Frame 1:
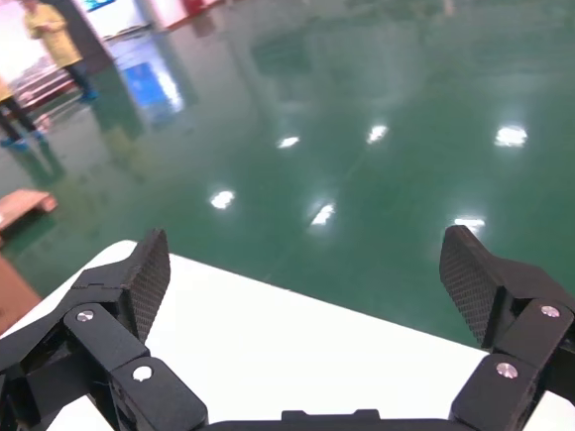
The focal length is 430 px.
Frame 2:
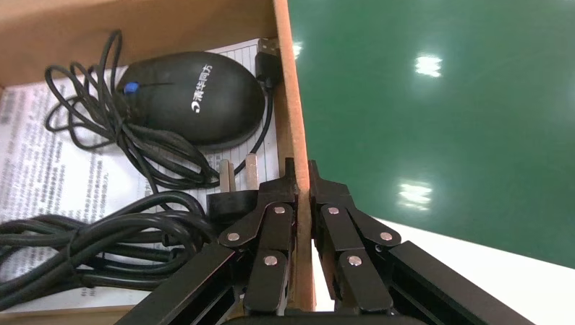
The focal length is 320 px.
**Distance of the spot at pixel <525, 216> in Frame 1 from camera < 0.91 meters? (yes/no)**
No.

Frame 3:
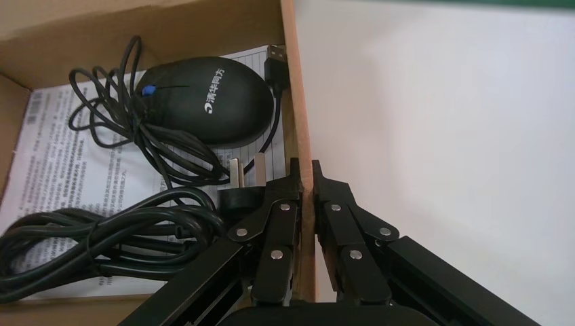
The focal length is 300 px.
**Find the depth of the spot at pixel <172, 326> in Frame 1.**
0.663 meters.

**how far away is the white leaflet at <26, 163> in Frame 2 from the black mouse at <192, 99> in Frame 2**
0.146 meters.

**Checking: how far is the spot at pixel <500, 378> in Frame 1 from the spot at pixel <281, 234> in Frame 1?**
1.965 meters.

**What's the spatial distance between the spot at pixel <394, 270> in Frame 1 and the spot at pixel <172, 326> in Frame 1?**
1.136 meters.

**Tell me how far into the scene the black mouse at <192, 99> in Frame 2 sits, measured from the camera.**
0.188 meters.

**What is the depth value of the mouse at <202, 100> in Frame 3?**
0.180 meters.

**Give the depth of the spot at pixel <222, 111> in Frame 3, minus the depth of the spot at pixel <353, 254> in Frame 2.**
0.089 meters.

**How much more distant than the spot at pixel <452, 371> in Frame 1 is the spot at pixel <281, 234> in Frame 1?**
1.583 meters.

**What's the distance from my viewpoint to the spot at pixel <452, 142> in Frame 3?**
0.206 meters.

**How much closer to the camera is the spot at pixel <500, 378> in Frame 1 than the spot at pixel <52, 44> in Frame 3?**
0.132 meters.

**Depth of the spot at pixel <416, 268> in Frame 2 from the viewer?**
0.086 meters.

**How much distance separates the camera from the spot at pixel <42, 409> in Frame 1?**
0.094 meters.

